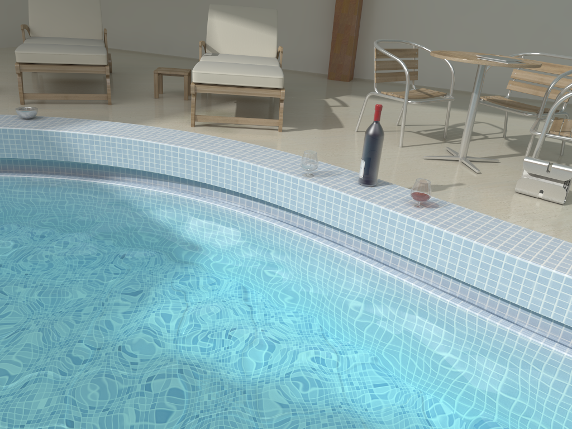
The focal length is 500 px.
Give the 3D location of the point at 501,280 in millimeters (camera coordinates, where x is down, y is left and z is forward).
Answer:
(282, -919, 2109)

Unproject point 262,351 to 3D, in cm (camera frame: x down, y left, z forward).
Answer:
(52, 9, 190)

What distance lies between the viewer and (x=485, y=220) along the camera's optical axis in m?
2.38

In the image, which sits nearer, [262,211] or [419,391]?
[419,391]

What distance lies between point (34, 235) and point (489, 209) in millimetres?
2457

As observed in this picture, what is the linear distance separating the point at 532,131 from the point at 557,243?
1100 mm

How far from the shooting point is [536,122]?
3279 mm

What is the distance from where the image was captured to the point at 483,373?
1.87 metres

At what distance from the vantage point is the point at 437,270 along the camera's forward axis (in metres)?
2.31

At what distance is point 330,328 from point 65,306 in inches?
43.5

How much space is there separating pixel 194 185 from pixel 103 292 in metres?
1.26

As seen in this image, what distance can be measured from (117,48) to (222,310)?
22.9ft

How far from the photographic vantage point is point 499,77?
251 inches

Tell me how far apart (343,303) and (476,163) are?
187cm

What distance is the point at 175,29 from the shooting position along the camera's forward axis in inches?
295

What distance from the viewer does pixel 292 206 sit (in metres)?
2.82

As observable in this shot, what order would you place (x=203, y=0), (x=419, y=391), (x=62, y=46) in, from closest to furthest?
(x=419, y=391), (x=62, y=46), (x=203, y=0)

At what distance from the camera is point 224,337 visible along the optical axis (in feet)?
6.42

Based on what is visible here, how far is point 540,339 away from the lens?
82.0 inches

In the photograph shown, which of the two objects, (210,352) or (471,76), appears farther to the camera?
(471,76)

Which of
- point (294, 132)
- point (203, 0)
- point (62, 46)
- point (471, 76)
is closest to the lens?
point (294, 132)

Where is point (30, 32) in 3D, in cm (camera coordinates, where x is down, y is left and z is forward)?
(-186, 260, 505)

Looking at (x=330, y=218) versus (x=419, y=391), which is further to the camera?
(x=330, y=218)
